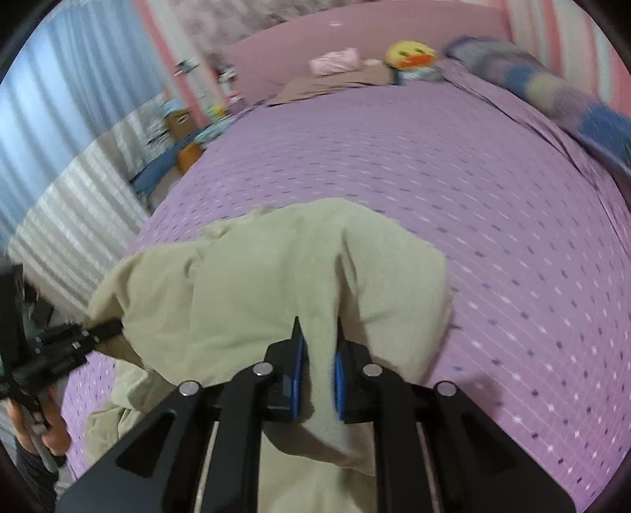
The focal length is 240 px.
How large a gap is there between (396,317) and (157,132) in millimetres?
2167

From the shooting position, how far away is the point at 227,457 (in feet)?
0.130

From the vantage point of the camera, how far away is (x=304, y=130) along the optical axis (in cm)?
75.4

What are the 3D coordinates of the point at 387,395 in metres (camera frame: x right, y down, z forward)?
(0.021, 0.040, 0.061)

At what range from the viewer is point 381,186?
1.419ft

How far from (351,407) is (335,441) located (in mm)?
27

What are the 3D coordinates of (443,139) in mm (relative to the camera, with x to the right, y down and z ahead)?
(318, -297, 493)

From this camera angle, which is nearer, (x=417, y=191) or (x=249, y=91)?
(x=417, y=191)

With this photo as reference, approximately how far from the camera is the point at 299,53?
116.3cm

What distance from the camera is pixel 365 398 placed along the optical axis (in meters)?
0.066

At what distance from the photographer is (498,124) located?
492 millimetres

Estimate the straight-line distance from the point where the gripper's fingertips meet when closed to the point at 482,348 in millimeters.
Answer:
216

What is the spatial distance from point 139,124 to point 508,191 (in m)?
2.384

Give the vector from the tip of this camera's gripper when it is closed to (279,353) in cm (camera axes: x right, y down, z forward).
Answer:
(-1.5, -0.1, -4.3)

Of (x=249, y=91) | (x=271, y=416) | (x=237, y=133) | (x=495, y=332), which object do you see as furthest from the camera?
(x=249, y=91)

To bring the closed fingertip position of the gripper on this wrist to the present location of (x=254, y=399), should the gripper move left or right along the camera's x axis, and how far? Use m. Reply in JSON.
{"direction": "left", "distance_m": 0.019}

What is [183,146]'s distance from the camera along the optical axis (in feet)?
5.238

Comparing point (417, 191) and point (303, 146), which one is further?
point (303, 146)

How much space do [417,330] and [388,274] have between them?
0.118 feet

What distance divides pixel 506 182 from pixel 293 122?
2.616ft

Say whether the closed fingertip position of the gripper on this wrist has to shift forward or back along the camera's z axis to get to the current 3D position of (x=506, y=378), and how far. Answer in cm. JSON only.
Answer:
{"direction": "forward", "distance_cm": 5.2}

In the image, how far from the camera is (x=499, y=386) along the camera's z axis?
0.589 ft

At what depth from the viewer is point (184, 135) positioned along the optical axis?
169.0 centimetres

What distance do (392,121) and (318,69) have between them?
2.937 feet

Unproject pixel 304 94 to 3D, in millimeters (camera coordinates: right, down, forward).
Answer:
(-63, -902, 1117)

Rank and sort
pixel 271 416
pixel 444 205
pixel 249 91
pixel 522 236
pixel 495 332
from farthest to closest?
pixel 249 91 → pixel 444 205 → pixel 522 236 → pixel 495 332 → pixel 271 416

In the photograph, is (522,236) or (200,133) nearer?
(522,236)
